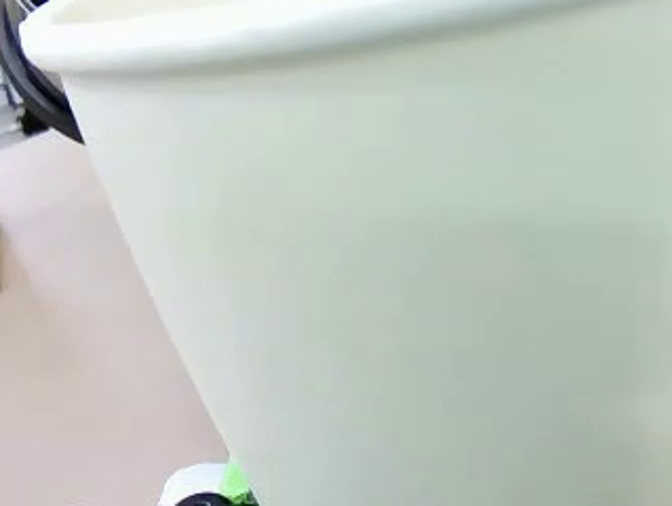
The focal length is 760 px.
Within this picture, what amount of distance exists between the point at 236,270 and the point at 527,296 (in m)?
0.03

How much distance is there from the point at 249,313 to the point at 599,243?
1.26 inches

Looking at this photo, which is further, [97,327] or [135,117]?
[97,327]

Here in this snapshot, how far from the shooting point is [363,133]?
0.184 ft

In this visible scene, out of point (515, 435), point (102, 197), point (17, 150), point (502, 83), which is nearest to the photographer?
point (502, 83)

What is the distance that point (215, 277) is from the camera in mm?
70

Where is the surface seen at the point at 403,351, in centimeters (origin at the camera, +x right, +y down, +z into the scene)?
(0.6, 0.9, 6.8)

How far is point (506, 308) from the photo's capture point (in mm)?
65

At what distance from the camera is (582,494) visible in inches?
3.17

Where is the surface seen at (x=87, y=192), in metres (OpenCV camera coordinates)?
(-0.201, -0.045, 0.597)

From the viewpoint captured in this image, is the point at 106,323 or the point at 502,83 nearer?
the point at 502,83

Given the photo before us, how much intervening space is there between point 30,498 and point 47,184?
0.41 metres

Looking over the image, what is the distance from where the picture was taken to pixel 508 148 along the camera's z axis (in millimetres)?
56

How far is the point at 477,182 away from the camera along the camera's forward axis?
58mm

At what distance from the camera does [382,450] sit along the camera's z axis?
0.251 feet

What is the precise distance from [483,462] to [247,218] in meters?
0.04

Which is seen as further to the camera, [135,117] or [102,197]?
[102,197]

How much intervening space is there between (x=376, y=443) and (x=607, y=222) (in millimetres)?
32

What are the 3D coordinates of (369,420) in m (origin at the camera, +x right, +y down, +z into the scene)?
(0.003, 0.016, 0.074)

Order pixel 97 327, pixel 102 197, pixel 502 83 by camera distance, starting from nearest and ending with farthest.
pixel 502 83
pixel 97 327
pixel 102 197

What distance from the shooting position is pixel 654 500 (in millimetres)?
88

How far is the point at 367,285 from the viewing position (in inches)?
2.53

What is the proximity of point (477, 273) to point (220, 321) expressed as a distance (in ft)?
0.09
